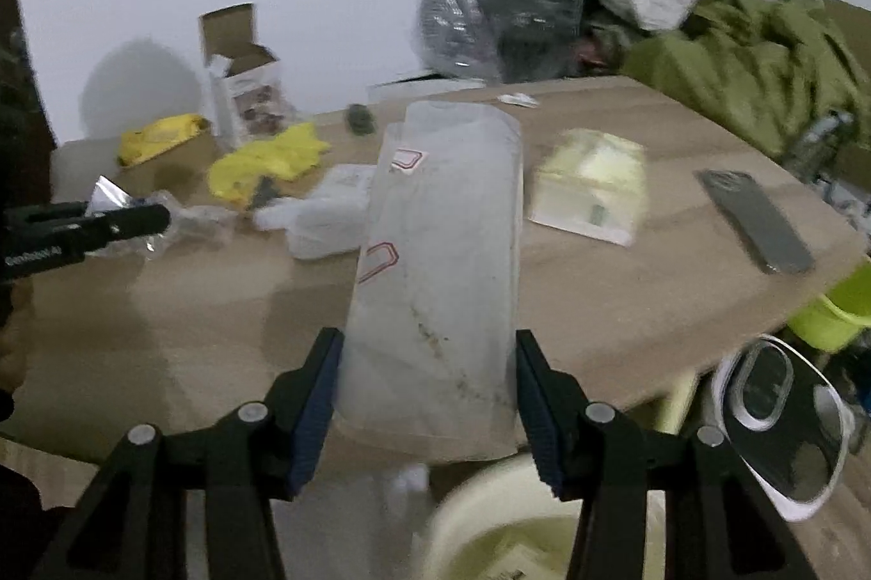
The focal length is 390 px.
Hey, how wide's the frosted plastic packet (centimetres)? -> 5.3
What's the distance between the phone @ (754, 221) and the cream bin @ (456, 528) (centimetres)? -> 39.3
Farther one, the phone or the frosted plastic packet? -> phone
